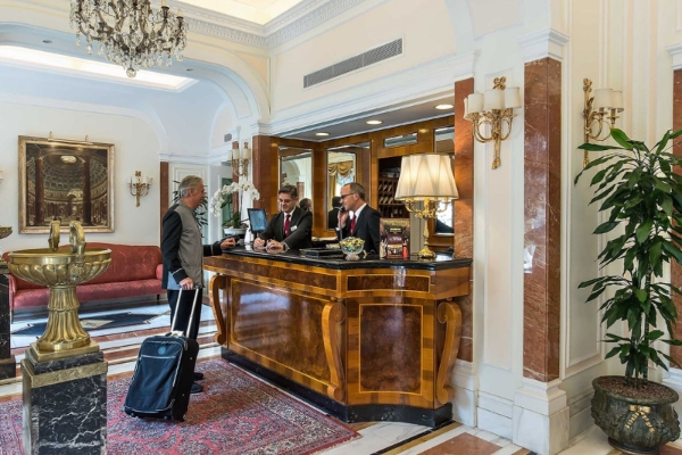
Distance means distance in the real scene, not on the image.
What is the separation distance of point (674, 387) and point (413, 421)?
1.80 m

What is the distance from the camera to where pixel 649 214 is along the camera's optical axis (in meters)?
2.74

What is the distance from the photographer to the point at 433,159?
132 inches

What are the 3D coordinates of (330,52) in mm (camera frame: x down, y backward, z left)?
(-1888, -5137, 117)

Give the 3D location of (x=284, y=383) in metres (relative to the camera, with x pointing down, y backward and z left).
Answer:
(1.29, -3.91, 0.46)

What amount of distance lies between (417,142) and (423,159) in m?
1.96

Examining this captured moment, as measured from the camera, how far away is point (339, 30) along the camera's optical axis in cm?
502

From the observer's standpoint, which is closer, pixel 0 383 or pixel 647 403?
pixel 647 403

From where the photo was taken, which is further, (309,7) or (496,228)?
(309,7)

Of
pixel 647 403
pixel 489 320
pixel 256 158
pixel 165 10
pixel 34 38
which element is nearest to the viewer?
pixel 647 403

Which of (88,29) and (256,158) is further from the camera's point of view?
(256,158)

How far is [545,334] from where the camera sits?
2930 millimetres

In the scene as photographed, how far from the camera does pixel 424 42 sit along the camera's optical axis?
4.06m

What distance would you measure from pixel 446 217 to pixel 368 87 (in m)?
1.60

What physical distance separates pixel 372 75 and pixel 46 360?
12.3ft

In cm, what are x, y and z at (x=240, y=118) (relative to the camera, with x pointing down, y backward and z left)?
(-146, -638, 135)

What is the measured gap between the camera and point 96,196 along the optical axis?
8.04 metres

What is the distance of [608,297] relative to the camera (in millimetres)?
3391

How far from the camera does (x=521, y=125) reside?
3.05 metres

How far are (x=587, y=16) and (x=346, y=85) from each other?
7.73ft

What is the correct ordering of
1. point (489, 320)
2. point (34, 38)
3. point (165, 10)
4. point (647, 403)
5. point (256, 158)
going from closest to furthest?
point (647, 403) → point (489, 320) → point (165, 10) → point (34, 38) → point (256, 158)

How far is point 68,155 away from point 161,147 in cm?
152

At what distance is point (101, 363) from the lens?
5.87ft
